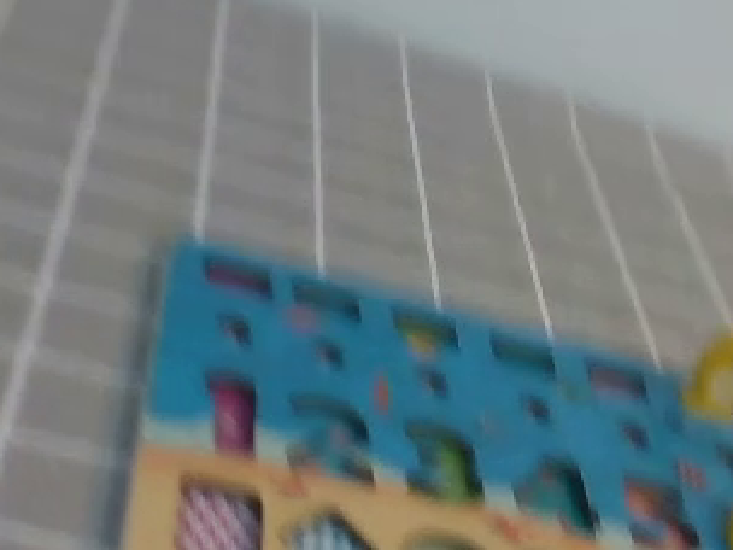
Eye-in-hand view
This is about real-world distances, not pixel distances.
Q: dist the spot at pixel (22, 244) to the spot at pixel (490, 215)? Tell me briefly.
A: Best guess: 21.9 cm.
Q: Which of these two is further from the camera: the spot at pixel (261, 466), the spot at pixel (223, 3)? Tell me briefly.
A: That's the spot at pixel (223, 3).
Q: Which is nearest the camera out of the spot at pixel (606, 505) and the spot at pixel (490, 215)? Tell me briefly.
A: It's the spot at pixel (606, 505).
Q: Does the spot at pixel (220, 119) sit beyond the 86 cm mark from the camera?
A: No.
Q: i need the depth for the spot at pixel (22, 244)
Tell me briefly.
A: Depth: 49.2 cm.
